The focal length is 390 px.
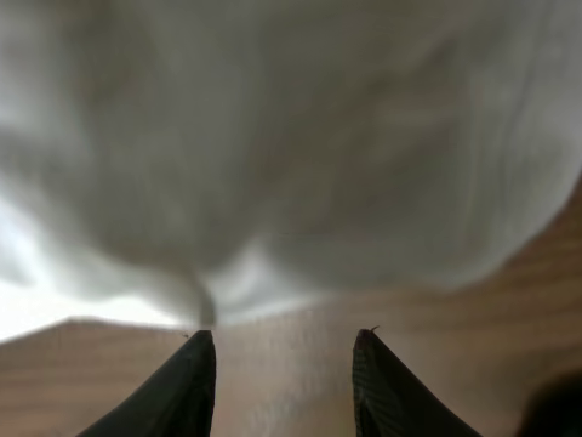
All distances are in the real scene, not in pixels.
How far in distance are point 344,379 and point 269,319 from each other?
3.9cm

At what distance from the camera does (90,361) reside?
0.420 ft

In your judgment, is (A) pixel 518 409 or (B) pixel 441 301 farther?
(A) pixel 518 409

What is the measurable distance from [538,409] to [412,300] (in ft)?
0.27

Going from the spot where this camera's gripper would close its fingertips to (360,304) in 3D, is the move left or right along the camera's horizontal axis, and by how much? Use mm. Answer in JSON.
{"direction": "right", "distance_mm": 22}

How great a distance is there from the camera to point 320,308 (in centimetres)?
11.6

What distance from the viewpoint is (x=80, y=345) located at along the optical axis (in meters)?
0.12

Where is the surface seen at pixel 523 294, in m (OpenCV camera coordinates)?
(0.067, 0.022, 0.114)

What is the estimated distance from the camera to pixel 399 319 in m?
0.12

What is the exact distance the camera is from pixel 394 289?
0.11 meters

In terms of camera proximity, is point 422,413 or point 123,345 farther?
point 123,345

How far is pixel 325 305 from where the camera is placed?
4.52 inches

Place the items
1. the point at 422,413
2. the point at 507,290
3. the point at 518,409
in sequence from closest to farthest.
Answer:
the point at 422,413
the point at 507,290
the point at 518,409

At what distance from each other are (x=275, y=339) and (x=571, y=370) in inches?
4.01

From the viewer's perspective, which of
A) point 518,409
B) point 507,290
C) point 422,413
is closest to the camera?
point 422,413

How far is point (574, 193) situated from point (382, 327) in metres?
0.06

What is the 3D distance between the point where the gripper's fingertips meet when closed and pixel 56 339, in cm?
7.7

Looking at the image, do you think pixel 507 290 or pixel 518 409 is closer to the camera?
pixel 507 290

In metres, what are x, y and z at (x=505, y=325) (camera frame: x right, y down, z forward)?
(0.066, 0.033, 0.121)

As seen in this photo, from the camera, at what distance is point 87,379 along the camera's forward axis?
5.25 inches

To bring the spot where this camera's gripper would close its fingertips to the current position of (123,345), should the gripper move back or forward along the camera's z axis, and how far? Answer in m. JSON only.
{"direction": "forward", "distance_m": 0.029}

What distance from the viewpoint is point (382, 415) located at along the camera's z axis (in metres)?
0.07

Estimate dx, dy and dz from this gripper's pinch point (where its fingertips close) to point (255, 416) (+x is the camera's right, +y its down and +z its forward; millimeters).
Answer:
(-12, 40, 52)

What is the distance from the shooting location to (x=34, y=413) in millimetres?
144

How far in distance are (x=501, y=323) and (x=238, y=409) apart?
95 millimetres

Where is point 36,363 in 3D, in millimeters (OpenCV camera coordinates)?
(-84, 48, 129)

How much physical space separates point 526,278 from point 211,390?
90mm
